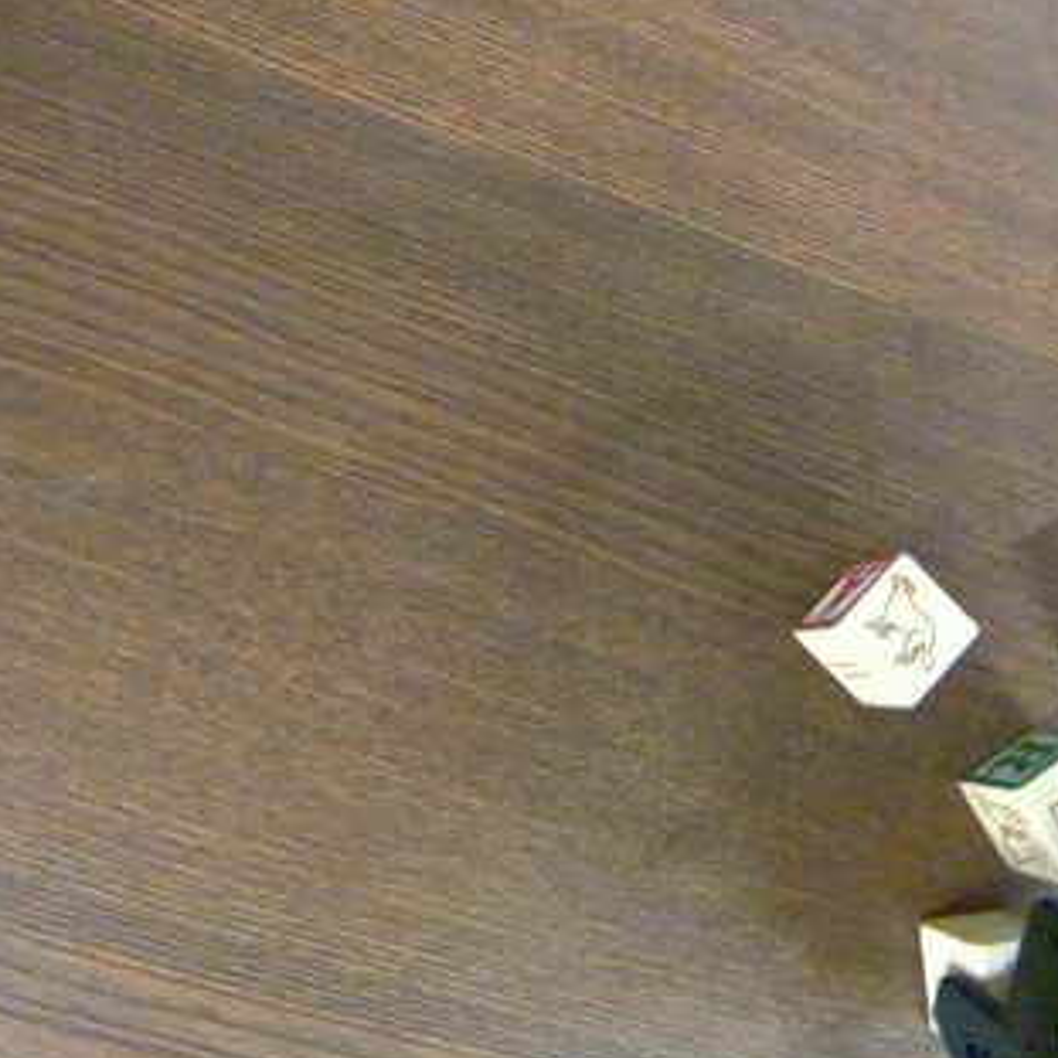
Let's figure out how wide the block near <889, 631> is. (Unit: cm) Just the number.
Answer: 3.7
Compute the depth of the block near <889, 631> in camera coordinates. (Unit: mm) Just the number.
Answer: 293
